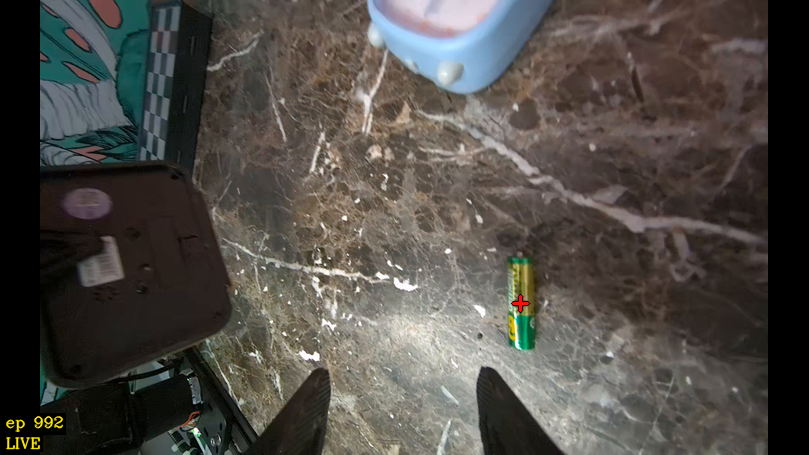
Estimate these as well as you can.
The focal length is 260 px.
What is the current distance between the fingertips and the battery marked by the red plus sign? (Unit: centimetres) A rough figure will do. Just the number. 8
